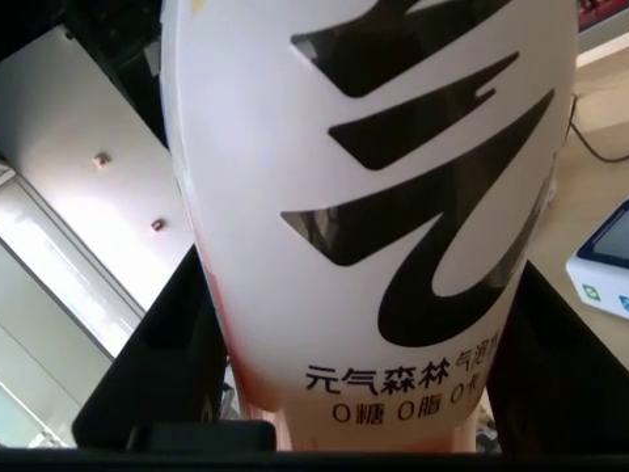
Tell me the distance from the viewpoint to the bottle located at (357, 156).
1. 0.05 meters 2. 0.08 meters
1.

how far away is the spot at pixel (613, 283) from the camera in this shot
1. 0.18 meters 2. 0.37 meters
2.

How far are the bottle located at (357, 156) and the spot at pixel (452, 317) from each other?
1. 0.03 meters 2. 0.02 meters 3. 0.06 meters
1.

